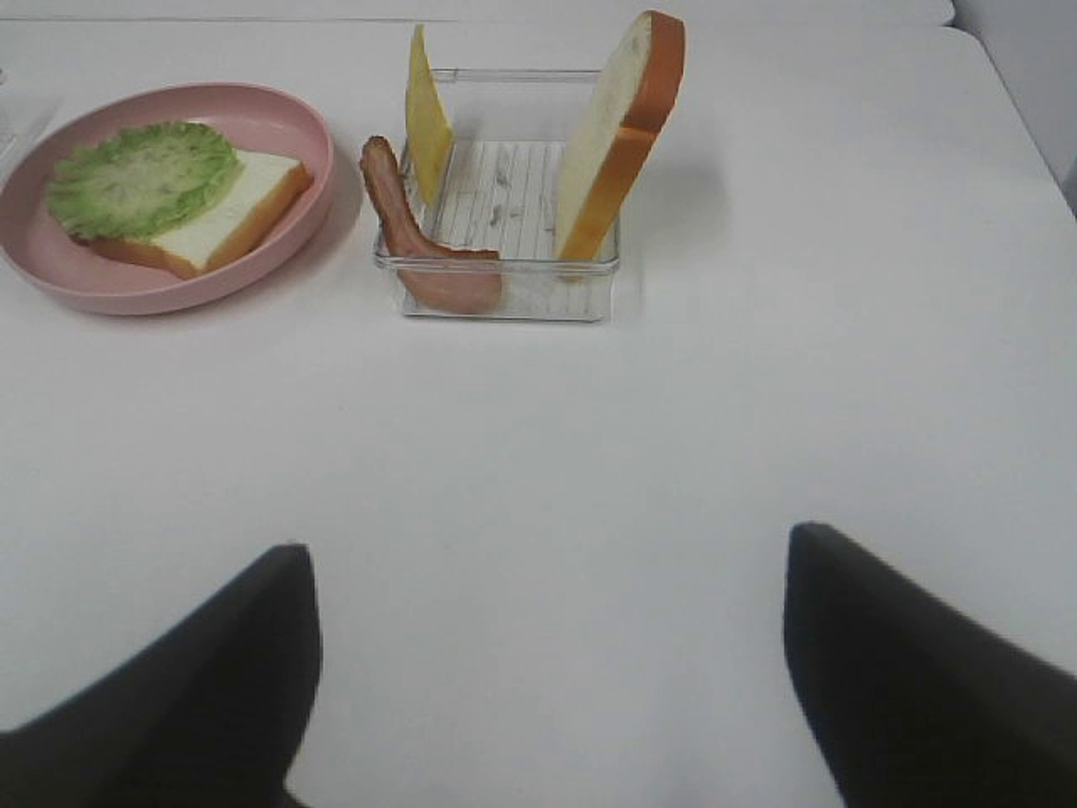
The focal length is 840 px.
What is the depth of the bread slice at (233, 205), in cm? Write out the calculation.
Actual size ≈ 11.4 cm
Edge pixels: (142, 263), (302, 163)
Apparent size = sqrt((302 - 142)^2 + (263 - 163)^2) = 189 px
Depth = focal length * actual size / apparent size = 840 * 11.4 / 189 = 50.7 cm
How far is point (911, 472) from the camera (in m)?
0.41
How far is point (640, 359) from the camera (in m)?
0.46
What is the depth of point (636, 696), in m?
0.34
